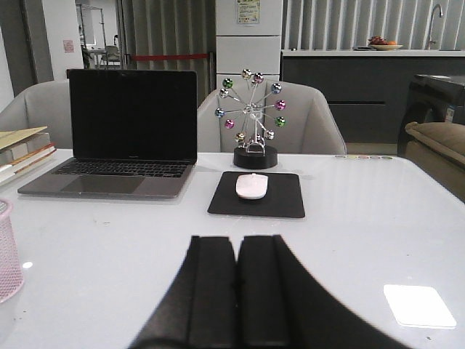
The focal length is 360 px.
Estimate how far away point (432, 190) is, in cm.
69.8
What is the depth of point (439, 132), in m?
1.468
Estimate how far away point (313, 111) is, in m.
1.020
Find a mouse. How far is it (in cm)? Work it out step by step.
Position in the image: (252, 186)
Endpoints: (235, 186), (267, 186)
Apparent size = 267 - 235 = 32 px
True size ~ 5.7 cm
Depth = focal length * true size / apparent size = 360 * 5.7 / 32 = 64.1 cm
